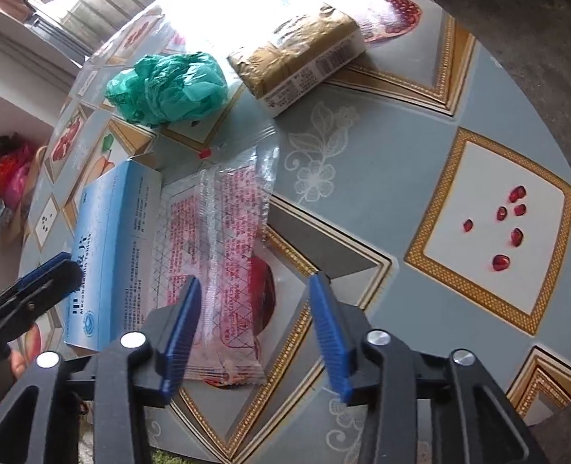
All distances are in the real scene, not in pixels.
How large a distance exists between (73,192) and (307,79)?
0.988ft

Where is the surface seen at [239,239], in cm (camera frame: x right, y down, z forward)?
(-2.4, 0.4, 15.2)

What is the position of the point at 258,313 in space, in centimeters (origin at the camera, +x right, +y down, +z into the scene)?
(-1.2, 3.9, 14.2)

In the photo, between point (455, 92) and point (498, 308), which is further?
point (455, 92)

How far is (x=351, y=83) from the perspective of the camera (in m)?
0.15

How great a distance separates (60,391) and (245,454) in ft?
0.34

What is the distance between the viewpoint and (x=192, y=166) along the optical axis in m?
0.20

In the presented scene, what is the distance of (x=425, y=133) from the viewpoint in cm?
12.7

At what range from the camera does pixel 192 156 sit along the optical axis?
19.8 cm

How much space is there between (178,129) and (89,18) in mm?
2522

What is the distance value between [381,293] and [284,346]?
49 mm

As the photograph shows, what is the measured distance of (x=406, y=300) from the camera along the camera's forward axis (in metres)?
0.11

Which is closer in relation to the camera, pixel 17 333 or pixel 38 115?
pixel 17 333

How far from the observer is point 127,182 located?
17.8cm

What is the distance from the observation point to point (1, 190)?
847 millimetres

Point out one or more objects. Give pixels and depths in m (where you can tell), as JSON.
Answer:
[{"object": "gold packet", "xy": [300, 54], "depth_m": 0.141}, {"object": "crumpled green bag", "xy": [169, 88], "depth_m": 0.162}, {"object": "bench", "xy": [402, 141], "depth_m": 0.132}, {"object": "clear printed wrapper", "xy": [222, 249]}]

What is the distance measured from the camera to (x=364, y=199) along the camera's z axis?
0.13 m

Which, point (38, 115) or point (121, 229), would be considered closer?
point (121, 229)
